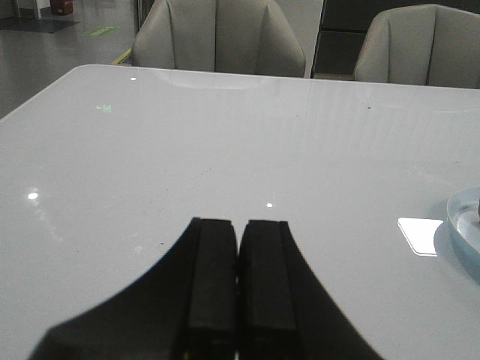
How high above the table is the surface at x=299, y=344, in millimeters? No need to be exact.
Its height is 180 mm.
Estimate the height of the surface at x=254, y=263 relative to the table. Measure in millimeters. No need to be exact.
Its height is 178 mm.
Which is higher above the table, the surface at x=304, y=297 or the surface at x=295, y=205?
It's the surface at x=304, y=297.
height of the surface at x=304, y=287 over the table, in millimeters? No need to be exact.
Its height is 179 mm.
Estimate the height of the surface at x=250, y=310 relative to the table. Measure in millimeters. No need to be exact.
It's 180 mm up.
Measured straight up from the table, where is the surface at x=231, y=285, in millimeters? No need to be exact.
It's 178 mm up.
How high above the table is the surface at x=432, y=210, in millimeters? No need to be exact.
It's 0 mm up.
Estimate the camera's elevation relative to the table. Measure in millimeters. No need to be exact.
It's 243 mm up.
